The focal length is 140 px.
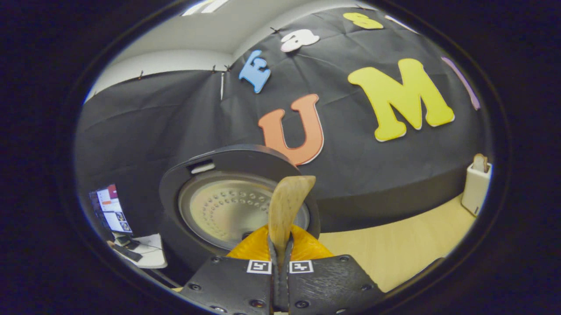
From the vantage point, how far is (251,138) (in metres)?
0.76

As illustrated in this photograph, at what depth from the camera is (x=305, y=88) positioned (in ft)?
1.73

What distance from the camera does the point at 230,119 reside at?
2.700ft

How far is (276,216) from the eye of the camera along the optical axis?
0.10 metres

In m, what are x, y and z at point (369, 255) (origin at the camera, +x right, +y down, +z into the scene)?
(0.257, 0.273, 0.274)

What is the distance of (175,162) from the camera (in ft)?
2.38

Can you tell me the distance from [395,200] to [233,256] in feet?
1.82

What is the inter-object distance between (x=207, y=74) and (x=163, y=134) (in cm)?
57.1

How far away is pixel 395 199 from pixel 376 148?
0.23m

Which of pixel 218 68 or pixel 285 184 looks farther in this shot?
pixel 218 68

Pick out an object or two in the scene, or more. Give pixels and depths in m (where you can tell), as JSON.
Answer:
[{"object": "rice cooker", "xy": [232, 205]}, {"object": "light wooden spoon", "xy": [286, 205], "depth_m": 0.098}, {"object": "white chopstick holder", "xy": [476, 186]}]

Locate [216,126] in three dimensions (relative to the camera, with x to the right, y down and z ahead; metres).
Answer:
(-0.377, -0.301, 0.778)

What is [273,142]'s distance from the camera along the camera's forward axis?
0.67 meters

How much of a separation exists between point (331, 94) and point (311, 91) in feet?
0.31

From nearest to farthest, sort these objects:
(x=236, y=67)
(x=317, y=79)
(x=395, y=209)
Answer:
(x=395, y=209) → (x=317, y=79) → (x=236, y=67)

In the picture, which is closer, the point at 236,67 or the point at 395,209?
the point at 395,209

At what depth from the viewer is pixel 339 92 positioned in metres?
0.45

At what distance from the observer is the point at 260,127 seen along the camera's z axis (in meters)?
0.71
